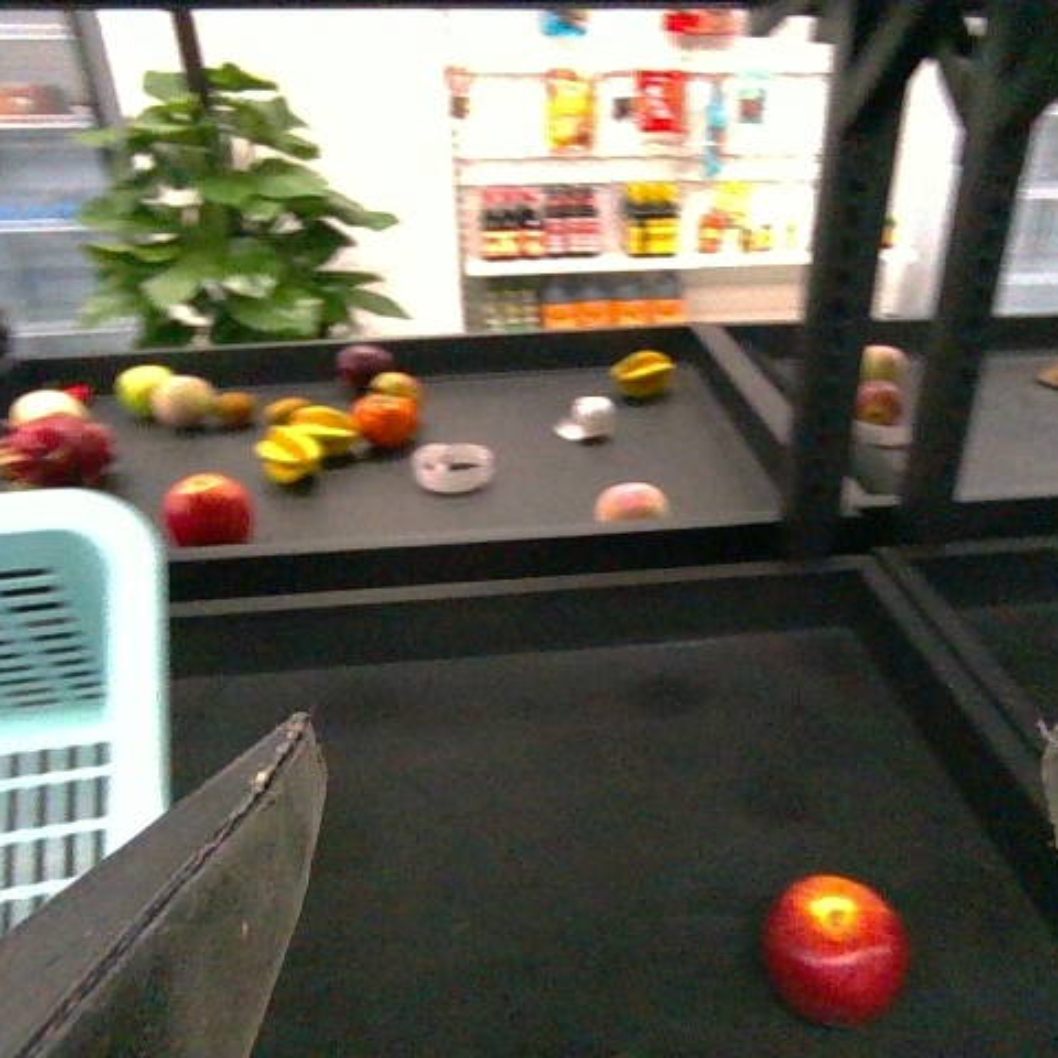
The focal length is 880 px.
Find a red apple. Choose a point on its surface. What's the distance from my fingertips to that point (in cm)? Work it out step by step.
Where the fingertips would meet: pixel (662, 736), depth ~ 10.0 cm
Red apple: pixel (836, 951), depth ~ 49.5 cm
Forward = object depth - fingertip depth = 49.5 - 10.0 = 39.5 cm
Right of the fingertips ~ 13.0 cm
Down from the fingertips ~ 21.1 cm
Total distance = sqrt(forward**2 + right**2 + down**2) = sqrt(39.5**2 + 13.0**2 + 21.1**2) = 46.6 cm
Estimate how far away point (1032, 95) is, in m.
0.664
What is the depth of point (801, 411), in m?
0.795
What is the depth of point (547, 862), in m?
0.615
